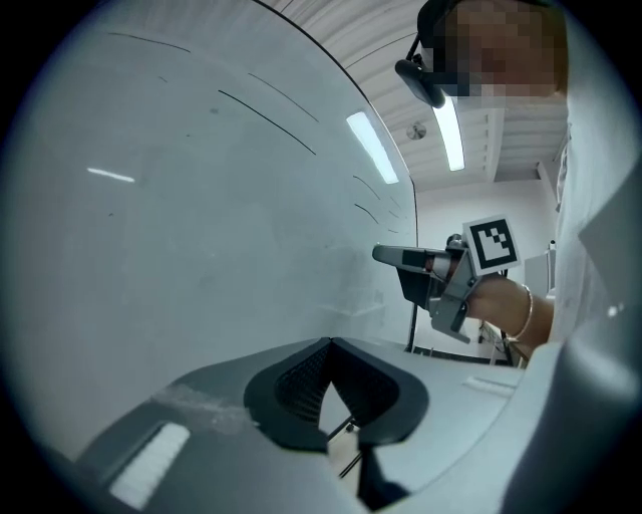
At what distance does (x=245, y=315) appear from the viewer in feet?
0.35

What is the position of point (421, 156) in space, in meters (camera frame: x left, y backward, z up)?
(-1.342, -1.602, 1.397)

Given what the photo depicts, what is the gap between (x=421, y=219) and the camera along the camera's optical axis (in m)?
2.11

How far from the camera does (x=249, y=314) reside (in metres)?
0.11

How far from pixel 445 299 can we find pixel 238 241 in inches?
9.96

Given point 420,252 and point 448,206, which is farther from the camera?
point 448,206

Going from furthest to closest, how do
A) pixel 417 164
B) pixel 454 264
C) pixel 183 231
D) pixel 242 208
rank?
pixel 417 164
pixel 454 264
pixel 242 208
pixel 183 231

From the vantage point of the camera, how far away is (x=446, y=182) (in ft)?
6.09

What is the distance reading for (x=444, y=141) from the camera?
1.25 m

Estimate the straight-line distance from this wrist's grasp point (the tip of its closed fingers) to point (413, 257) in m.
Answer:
0.16

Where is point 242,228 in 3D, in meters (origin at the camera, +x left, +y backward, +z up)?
(0.063, -0.109, 0.024)

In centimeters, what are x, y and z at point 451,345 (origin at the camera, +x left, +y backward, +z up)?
(-181.1, -156.4, -121.9)

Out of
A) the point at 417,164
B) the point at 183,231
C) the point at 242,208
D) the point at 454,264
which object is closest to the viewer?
the point at 183,231

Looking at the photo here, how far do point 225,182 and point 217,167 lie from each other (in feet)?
0.04

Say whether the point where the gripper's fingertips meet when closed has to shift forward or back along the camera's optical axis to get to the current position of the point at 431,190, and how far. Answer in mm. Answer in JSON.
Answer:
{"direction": "forward", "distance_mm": 1940}

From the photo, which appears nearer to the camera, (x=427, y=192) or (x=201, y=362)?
(x=201, y=362)

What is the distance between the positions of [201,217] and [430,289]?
0.971 ft

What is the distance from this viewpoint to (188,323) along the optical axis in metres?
0.08

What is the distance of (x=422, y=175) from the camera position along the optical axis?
75.05 inches

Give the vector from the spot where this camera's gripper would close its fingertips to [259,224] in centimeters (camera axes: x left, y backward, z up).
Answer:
(6.1, -0.9, 8.2)

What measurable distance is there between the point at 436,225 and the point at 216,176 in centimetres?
265.0

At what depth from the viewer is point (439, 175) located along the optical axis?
1802mm

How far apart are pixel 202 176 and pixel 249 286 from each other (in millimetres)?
91

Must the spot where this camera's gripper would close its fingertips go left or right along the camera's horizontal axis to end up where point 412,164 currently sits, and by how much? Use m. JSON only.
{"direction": "right", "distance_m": 1.280}

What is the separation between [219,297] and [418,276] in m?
0.26

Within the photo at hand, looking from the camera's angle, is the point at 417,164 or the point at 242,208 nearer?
the point at 242,208

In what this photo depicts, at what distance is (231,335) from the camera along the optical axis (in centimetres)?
9.9
